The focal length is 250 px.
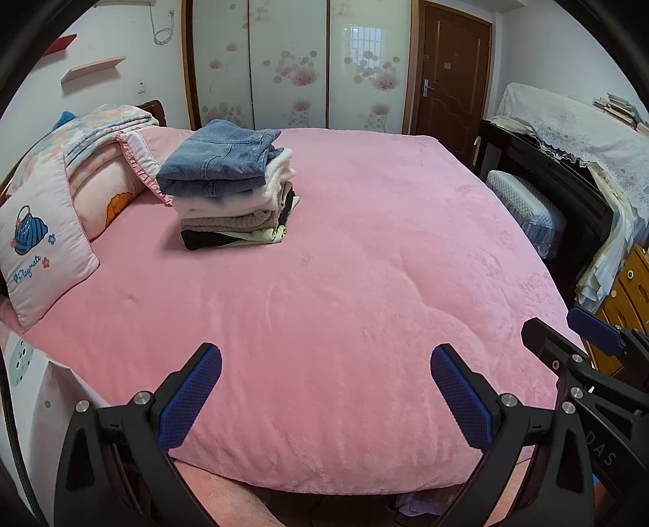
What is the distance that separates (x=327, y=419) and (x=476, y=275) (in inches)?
21.49

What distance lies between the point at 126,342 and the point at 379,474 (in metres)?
0.594

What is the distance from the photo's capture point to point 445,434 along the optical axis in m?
0.334

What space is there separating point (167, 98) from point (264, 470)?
267.1cm

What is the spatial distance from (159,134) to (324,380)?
1.266 m

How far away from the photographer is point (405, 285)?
580 millimetres

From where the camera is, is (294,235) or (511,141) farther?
(511,141)

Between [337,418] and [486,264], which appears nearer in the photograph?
[337,418]

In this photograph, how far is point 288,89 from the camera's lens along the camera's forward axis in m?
1.819

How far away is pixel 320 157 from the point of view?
3.810 feet

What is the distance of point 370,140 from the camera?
55.53 inches

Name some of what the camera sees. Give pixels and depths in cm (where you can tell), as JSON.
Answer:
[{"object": "wardrobe", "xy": [292, 65], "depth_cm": 163.3}, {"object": "pink bed", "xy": [344, 283], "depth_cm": 58.0}, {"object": "padded stool", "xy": [527, 207], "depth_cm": 108.9}, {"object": "folded quilt", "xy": [100, 129]}]

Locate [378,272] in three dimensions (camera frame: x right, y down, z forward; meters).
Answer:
(0.135, -0.006, 0.609)

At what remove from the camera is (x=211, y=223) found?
0.618 metres

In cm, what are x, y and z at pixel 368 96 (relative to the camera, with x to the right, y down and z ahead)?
(40.5, -160.7, 180.7)

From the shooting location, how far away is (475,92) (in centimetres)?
193.5

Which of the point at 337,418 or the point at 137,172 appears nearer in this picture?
the point at 337,418

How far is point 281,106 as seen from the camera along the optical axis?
1946 millimetres
